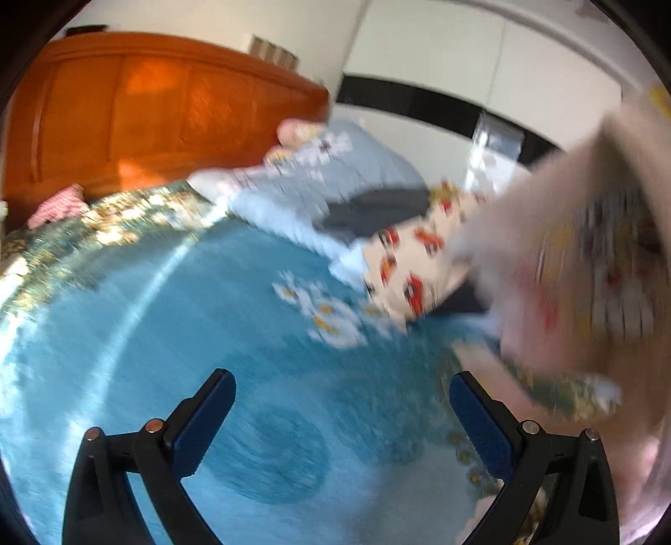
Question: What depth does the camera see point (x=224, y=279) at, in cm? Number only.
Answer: 37.1

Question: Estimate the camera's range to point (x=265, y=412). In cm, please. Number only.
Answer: 21.3

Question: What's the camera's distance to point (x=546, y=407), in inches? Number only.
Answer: 11.2

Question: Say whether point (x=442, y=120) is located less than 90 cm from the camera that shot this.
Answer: no

